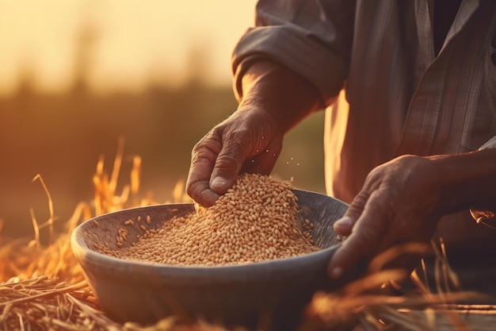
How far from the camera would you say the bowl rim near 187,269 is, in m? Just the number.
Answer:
1.034
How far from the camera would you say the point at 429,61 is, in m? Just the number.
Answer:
1.426
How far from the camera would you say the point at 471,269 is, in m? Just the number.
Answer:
1.426
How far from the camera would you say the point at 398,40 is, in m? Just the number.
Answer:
1.475
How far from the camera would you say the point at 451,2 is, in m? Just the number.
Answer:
1.458
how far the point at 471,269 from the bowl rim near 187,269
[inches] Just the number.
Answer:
22.6
